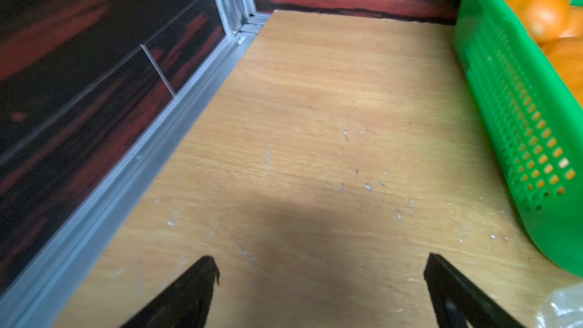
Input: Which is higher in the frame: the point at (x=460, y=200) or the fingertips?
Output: The point at (x=460, y=200)
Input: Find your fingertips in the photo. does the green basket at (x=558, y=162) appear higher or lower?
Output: Higher
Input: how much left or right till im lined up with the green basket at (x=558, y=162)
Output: Right: 0.149 metres
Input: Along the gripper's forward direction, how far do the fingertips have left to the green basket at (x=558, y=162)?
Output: Approximately 0.051 metres
